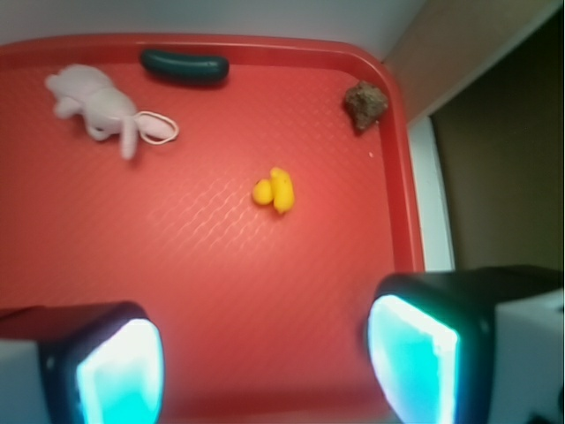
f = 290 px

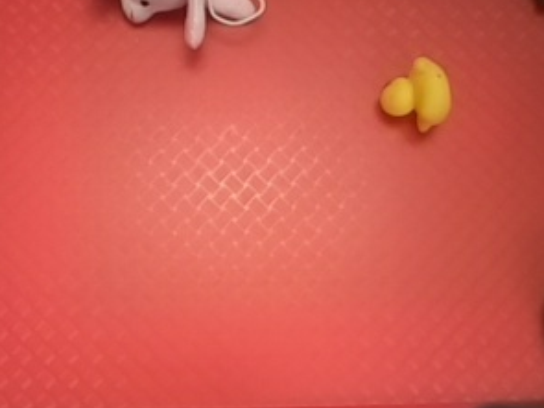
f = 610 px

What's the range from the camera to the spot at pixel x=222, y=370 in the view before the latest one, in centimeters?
20.7
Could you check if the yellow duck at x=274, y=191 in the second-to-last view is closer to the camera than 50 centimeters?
Yes
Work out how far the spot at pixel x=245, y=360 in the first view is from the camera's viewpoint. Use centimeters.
21.0
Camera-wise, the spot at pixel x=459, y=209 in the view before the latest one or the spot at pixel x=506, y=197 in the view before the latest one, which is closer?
spot at pixel x=506, y=197 in the view before the latest one
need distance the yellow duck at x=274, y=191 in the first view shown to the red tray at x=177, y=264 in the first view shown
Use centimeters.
9.1
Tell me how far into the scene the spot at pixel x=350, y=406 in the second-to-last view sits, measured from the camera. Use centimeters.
21.3
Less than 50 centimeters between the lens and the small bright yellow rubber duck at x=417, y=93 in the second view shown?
Yes
